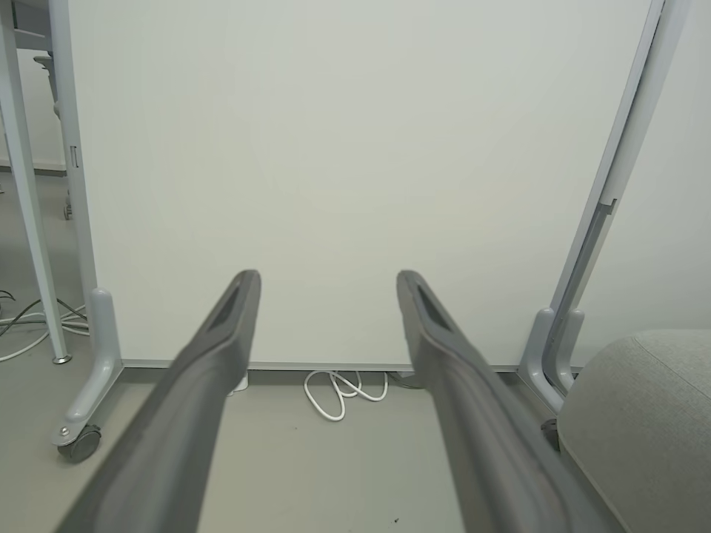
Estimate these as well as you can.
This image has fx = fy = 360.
[request] The surface at (523, 355) is how far from the camera?
[a] 178 centimeters [b] 44 centimeters [c] 89 centimeters
[reply] [c] 89 centimeters
[request] The surface at (525, 36) is how far from the camera?
[a] 97 centimeters [b] 60 centimeters
[reply] [b] 60 centimeters
[request] The surface at (346, 268) is how far from the camera?
[a] 34 centimeters [b] 16 centimeters [c] 156 centimeters [d] 73 centimeters
[reply] [d] 73 centimeters
[request] The surface at (373, 38) is how far from the camera?
[a] 31 centimeters [b] 193 centimeters [c] 57 centimeters [d] 105 centimeters
[reply] [c] 57 centimeters
